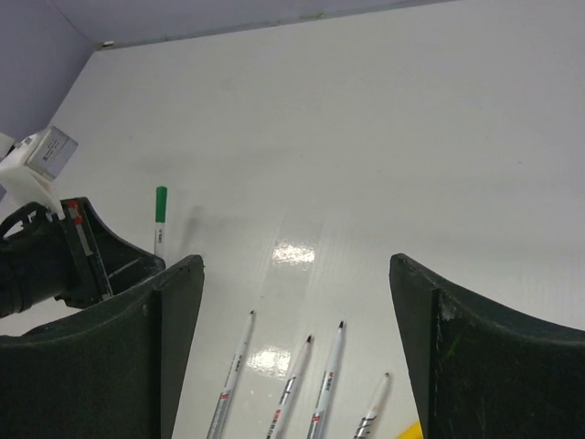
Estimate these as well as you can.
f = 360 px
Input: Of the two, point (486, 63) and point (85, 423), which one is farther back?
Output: Ranking point (486, 63) and point (85, 423) by depth, the farther comes out as point (486, 63).
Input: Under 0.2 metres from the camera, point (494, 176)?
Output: No
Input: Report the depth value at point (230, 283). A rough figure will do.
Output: Point (230, 283) sits 0.39 metres from the camera.
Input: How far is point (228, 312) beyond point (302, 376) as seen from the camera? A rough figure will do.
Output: The extra depth of point (228, 312) over point (302, 376) is 0.05 metres.
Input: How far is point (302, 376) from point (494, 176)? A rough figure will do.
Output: Straight-line distance, point (302, 376) to point (494, 176): 0.26 metres.
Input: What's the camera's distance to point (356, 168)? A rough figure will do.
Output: The z-distance from the camera to point (356, 168) is 0.40 metres.
